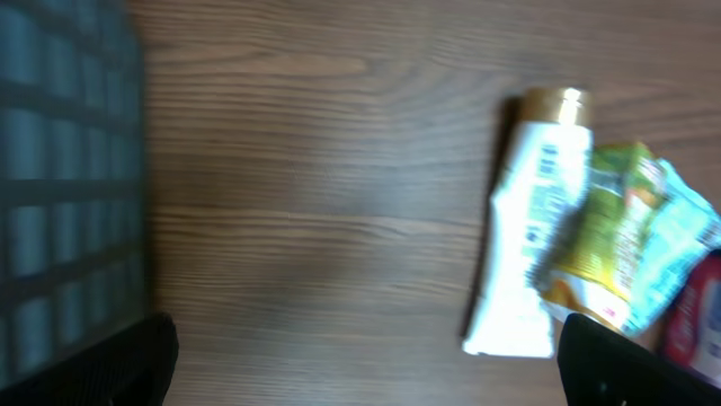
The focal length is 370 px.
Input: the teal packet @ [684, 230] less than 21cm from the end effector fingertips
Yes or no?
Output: No
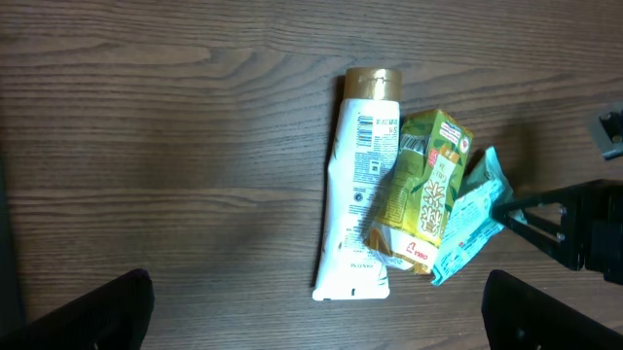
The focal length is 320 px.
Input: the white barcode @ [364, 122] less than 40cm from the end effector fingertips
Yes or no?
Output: Yes
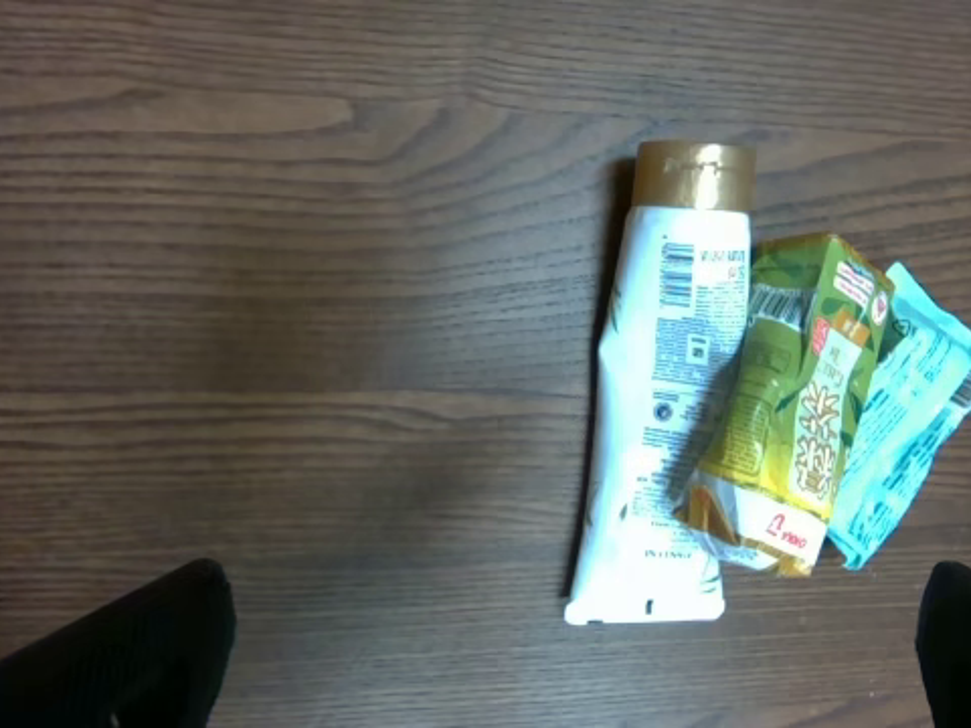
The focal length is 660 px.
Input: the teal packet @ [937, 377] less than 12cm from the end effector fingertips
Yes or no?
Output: No
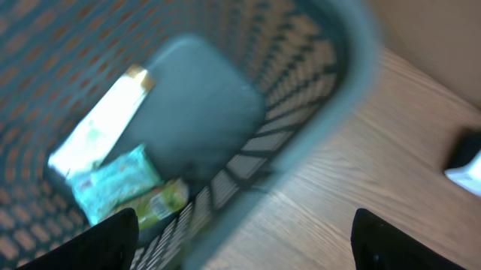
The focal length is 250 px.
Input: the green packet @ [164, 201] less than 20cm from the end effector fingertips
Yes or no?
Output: No
